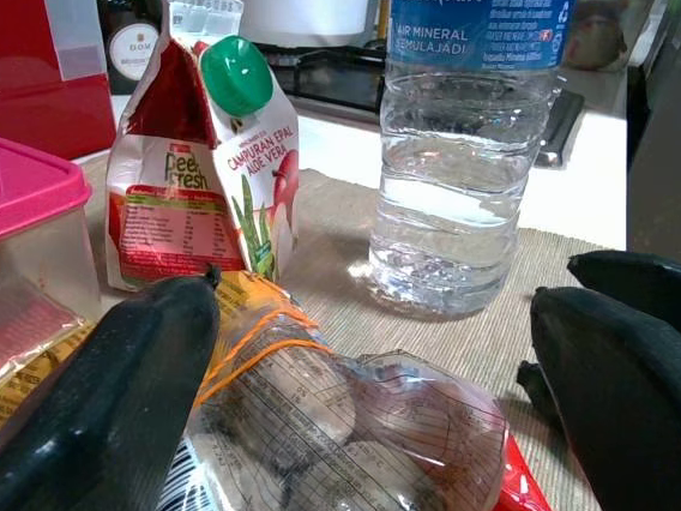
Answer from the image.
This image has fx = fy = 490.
Let me know the depth of the point at (x=230, y=230). I need it in inches. Roughly is fine.

around 7 inches

Let me know the depth of the point at (x=354, y=386). I need it in inches. Roughly is fine.

around 5 inches

Let me know the depth of the point at (x=125, y=40). I need it in inches. Roughly is fine.

around 17 inches

Let me know the depth of the point at (x=97, y=298). I need it in inches. Roughly is fine.

around 7 inches

Let me know the depth of the point at (x=678, y=353). I need it in inches. Roughly is fine.

around 3 inches

Let me know the depth of the point at (x=243, y=407). I need it in inches. Roughly is fine.

around 4 inches

